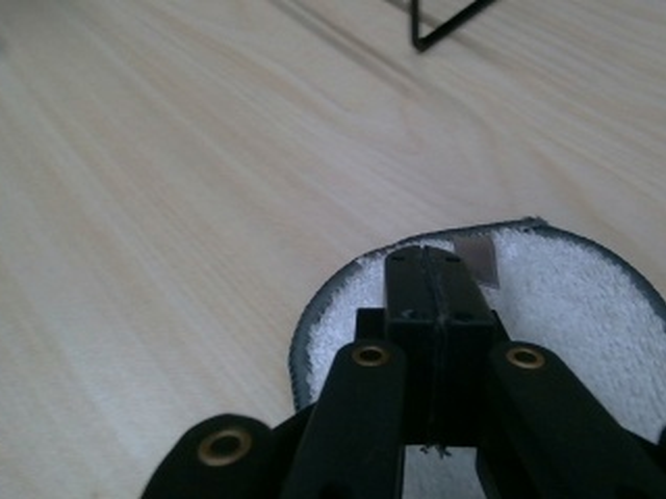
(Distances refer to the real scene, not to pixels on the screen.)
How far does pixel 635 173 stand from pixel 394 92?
0.09 metres

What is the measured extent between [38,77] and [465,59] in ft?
0.61

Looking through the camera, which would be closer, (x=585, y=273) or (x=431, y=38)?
(x=585, y=273)

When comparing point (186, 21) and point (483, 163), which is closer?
point (483, 163)

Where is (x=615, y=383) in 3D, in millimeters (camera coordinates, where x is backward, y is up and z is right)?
(-87, -27, 58)

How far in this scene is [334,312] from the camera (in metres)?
0.11

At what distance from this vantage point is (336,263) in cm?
14.2

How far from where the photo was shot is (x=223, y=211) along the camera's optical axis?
159 millimetres

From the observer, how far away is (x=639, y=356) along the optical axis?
3.45 inches

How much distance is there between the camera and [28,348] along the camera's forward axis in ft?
0.48

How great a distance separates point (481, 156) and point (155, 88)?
5.38 inches

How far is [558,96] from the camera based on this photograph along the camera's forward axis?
15.8cm

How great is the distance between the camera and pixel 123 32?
0.22m

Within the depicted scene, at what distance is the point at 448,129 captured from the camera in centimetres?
15.9

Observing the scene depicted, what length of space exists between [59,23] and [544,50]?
0.22 metres

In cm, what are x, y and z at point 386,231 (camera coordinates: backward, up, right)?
(-14.4, 0.6, 1.7)

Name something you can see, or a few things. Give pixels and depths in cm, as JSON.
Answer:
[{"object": "white insole", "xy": [571, 312], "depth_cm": 9.6}]

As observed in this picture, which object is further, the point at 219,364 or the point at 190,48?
the point at 190,48
